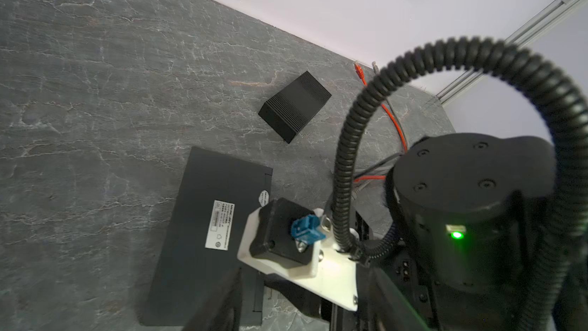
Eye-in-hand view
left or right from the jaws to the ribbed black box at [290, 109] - Left
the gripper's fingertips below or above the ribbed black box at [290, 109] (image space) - Below
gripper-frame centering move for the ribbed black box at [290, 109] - 11 millimetres to the left / 30 millimetres down
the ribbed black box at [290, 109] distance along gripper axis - 305 millimetres
